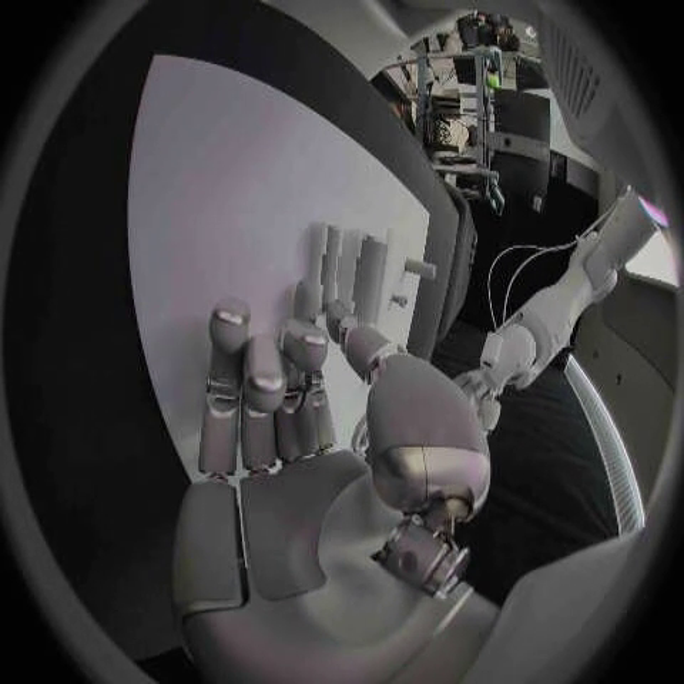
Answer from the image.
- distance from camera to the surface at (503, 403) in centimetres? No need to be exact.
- 116 cm
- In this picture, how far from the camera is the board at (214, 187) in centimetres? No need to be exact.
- 8 cm
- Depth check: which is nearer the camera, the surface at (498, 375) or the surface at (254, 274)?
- the surface at (254, 274)
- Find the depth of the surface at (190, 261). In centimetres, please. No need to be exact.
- 8 cm
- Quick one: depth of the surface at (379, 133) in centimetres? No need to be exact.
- 16 cm
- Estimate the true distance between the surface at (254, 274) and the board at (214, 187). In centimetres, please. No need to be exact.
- 5 cm
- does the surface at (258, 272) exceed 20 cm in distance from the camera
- no
